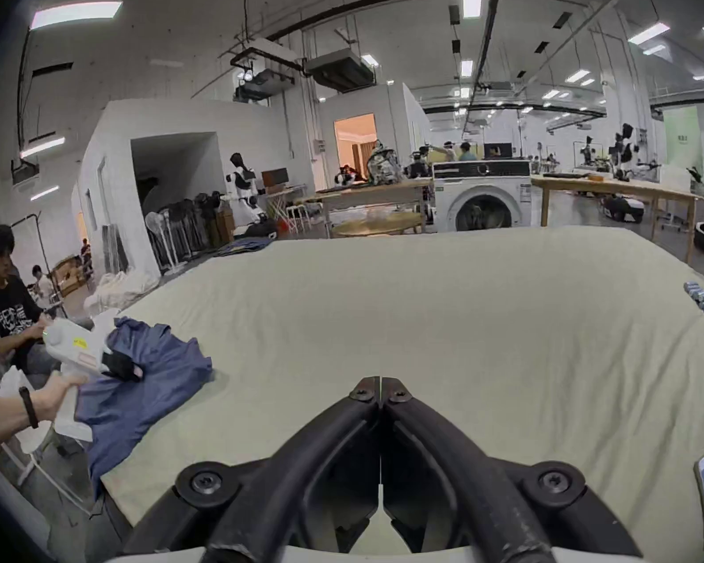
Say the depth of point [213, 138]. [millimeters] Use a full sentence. Point [213, 138] is at a depth of 4204 mm.
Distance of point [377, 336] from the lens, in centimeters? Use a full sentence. The distance between the lens and point [377, 336] is 45.4 cm.
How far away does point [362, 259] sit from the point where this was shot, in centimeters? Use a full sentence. The distance from the camera to point [362, 259] is 84.6 cm.
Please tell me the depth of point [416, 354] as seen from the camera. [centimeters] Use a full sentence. Along the camera's viewing axis, point [416, 354] is 39.2 cm out.
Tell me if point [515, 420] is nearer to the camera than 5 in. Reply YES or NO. NO
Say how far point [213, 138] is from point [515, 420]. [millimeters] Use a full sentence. As the crow flies, point [213, 138] to point [515, 420] is 5932 mm.
